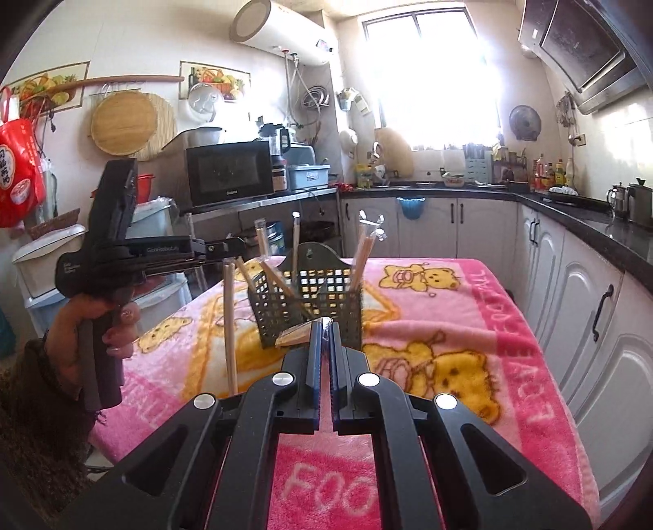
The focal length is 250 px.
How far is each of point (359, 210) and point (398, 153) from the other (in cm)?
71.5

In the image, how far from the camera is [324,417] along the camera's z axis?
0.260 m

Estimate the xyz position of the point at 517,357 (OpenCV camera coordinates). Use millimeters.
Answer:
(295, 136, 279)

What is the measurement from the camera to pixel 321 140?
1946 mm

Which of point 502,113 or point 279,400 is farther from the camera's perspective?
point 502,113

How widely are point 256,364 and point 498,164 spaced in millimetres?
2038

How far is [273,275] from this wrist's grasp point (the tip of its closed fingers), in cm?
21.6

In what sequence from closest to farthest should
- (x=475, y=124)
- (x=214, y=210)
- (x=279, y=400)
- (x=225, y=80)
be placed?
1. (x=279, y=400)
2. (x=214, y=210)
3. (x=225, y=80)
4. (x=475, y=124)

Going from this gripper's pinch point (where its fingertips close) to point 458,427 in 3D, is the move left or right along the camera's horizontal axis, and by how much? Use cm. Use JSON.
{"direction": "right", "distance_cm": 3.7}

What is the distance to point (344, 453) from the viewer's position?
0.684 ft

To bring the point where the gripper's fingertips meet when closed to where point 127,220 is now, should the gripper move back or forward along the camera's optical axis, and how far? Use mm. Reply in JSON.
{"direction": "forward", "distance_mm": 48}

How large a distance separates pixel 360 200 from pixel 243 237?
900 millimetres

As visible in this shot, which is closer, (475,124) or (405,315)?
(405,315)

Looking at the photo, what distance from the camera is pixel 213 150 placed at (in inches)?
34.89

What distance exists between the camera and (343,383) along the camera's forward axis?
80 millimetres

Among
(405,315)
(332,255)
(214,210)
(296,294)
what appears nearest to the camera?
(296,294)

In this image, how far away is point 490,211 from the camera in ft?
4.125

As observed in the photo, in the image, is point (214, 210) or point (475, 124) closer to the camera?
point (214, 210)

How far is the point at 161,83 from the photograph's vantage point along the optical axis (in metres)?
0.869

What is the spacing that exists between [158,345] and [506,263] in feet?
5.762

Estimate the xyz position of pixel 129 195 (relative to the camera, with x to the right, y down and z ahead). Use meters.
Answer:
(-0.169, -0.064, 0.163)

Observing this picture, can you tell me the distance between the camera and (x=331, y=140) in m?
1.922

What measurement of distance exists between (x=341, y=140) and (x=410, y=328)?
6.290 feet

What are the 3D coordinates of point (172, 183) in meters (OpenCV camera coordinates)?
(-0.694, -0.389, 0.945)

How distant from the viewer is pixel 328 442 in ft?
0.741

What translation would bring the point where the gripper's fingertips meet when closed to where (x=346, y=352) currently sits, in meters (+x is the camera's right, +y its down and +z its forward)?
(0.008, -0.001, -0.028)

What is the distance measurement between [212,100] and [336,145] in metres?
1.111
